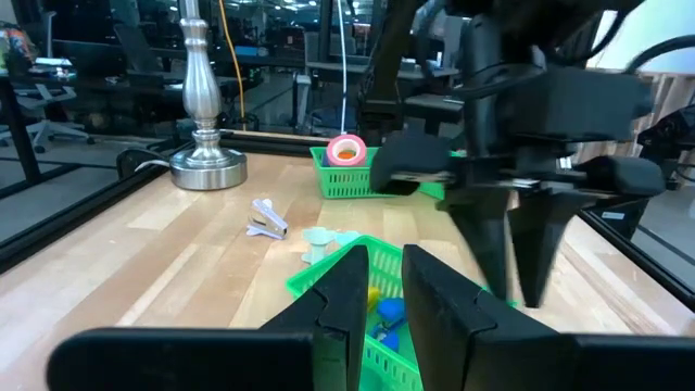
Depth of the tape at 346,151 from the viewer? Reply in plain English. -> The estimated depth of the tape at 346,151 from the camera is 579 mm.
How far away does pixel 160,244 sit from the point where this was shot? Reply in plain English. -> Relative to the camera, pixel 160,244 sits at a depth of 420 mm.
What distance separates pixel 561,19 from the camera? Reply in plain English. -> The depth of pixel 561,19 is 200 mm.
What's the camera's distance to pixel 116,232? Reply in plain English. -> In camera coordinates, pixel 116,232 has a depth of 434 mm.
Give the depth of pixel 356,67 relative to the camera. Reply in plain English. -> The z-distance from the camera to pixel 356,67 is 1356 mm.
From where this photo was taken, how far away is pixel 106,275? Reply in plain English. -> The depth of pixel 106,275 is 362 mm.
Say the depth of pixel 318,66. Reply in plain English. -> Pixel 318,66 appears at a camera distance of 1385 mm.
